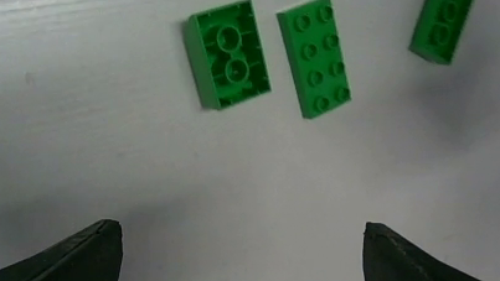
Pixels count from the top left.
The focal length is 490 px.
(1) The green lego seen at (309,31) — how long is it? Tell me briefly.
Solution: The estimated length of the green lego seen at (309,31) is 2.4 in.
